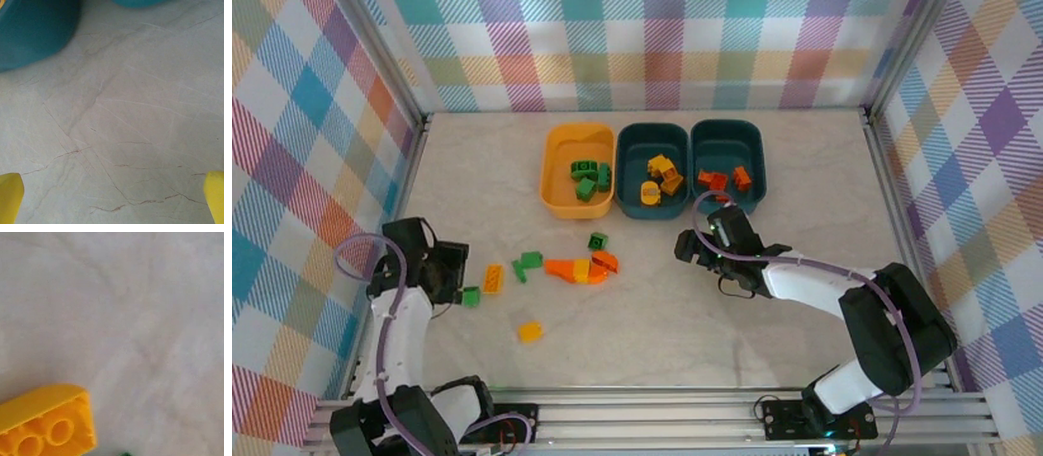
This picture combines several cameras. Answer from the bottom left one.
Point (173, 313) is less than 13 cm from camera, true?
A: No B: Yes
A
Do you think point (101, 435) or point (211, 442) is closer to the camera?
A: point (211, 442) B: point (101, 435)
B
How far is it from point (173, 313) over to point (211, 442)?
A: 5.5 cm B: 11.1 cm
B
